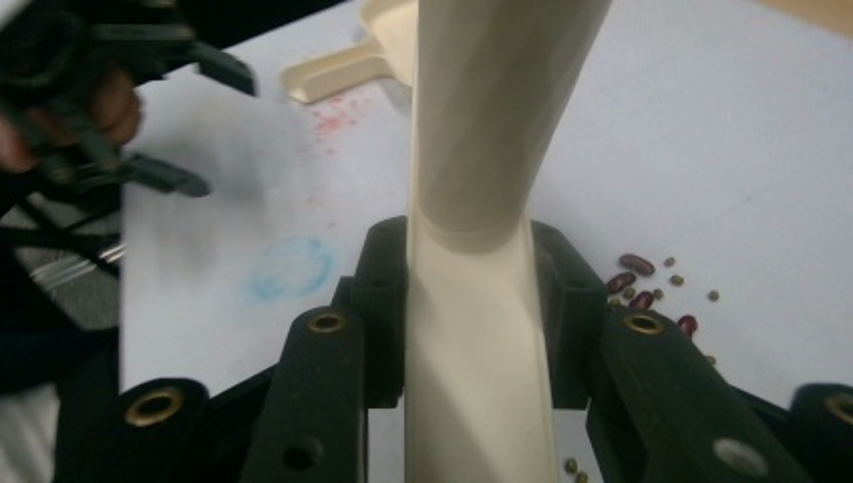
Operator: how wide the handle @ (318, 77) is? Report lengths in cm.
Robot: Best guess: 2.9 centimeters.
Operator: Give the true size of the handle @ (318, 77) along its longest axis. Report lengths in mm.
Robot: Maybe 82 millimeters.
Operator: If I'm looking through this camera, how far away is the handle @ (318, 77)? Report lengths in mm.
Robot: About 344 millimeters.
